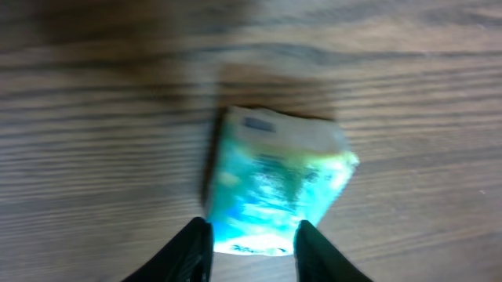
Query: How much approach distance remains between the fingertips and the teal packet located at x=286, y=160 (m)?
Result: Still 0.013 metres.
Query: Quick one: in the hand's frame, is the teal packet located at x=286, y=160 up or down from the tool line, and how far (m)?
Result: Go 0.023 metres up.
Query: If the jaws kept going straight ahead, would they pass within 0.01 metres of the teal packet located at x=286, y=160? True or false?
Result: False
